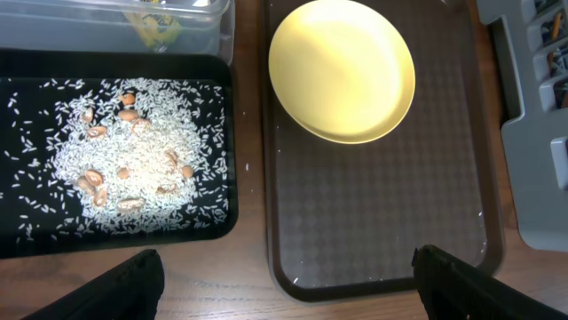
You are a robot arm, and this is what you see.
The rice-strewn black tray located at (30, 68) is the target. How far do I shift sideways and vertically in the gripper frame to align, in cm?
Move the gripper 25.2 centimetres left and 3.0 centimetres up.

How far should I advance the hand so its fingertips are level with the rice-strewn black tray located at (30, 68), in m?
0.222 metres ahead.

